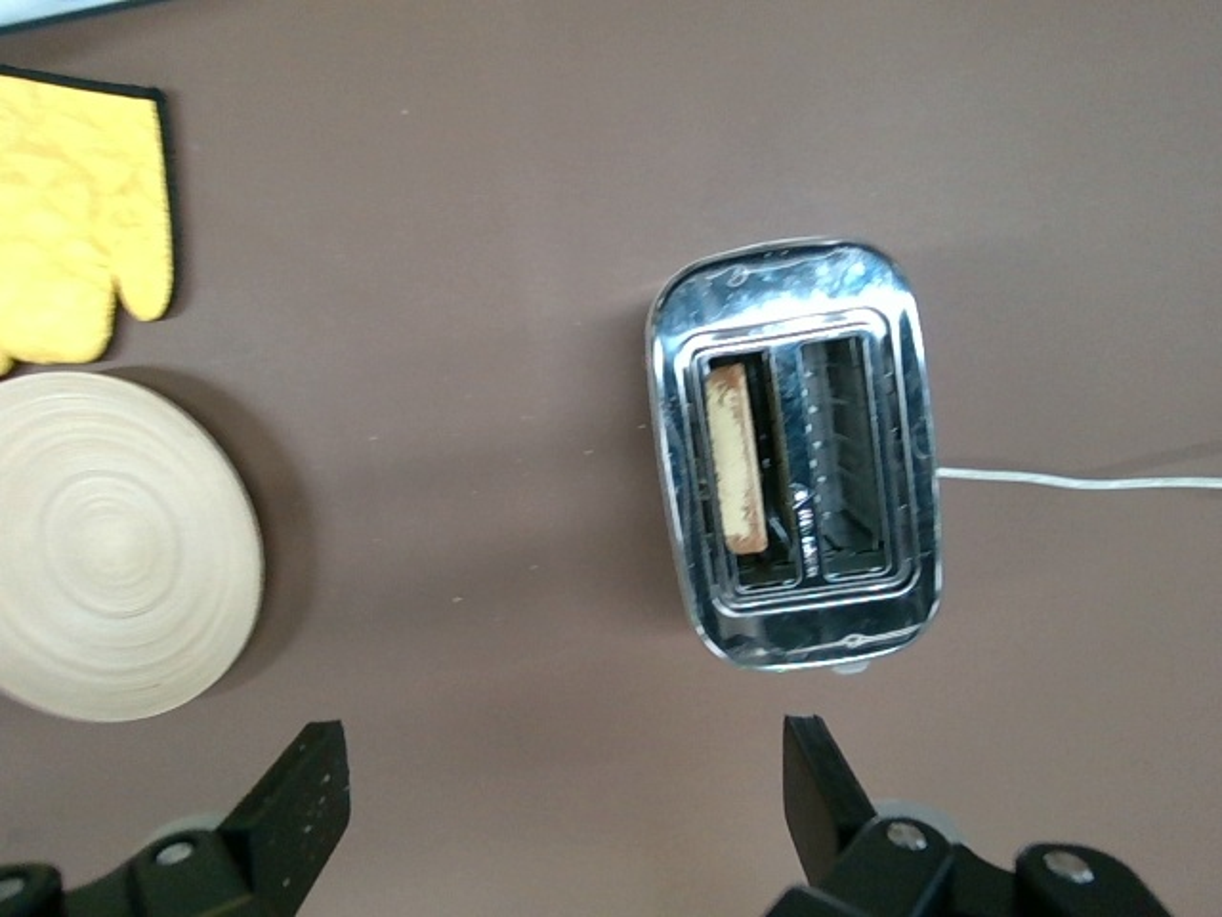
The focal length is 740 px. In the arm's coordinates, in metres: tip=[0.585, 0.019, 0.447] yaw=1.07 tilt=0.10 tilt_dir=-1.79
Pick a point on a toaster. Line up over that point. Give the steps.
Toaster: pixel (795, 449)
Spot straight below the gripper: (648, 456)
Gap right in the image ~ 0.092 m
Gap up in the image ~ 0.028 m
Image right, in the arm's axes = (cos(yaw), sin(yaw)) = (cos(1.07), sin(1.07)) = (0.480, 0.877)
Image up, in the arm's axes = (-sin(yaw), cos(yaw)) = (-0.877, 0.480)
Move = gap right * image right + gap up * image up = 0.092 * (0.480, 0.877) + 0.028 * (-0.877, 0.480) = (0.020, 0.094) m
Target = tip + move = (0.585, 0.019) + (0.020, 0.094) = (0.605, 0.113) m
Distance to move = sqrt(0.020**2 + 0.094**2) = 0.096 m
Already lined up (within 0.02 m)? 0.096 >= 0.02, so no
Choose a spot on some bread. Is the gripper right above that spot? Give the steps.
Bread: pixel (732, 486)
Spot straight below the gripper: (648, 456)
Gap right in the image ~ 0.056 m
Gap up in the image ~ 0.007 m (as if seen from straight overhead; perspective puts the point's pixel below the landing spot)
Image right, in the arm's axes = (cos(yaw), sin(yaw)) = (cos(1.07), sin(1.07)) = (0.480, 0.877)
Image up, in the arm's axes = (-sin(yaw), cos(yaw)) = (-0.877, 0.480)
Move = gap right * image right + gap up * image up = 0.056 * (0.480, 0.877) + 0.007 * (-0.877, 0.480) = (0.021, 0.052) m
Target = tip + move = (0.585, 0.019) + (0.021, 0.052) = (0.606, 0.071) m
Distance to move = sqrt(0.021**2 + 0.052**2) = 0.056 m
Lined up (within 0.02 m)? 0.056 >= 0.02, so no
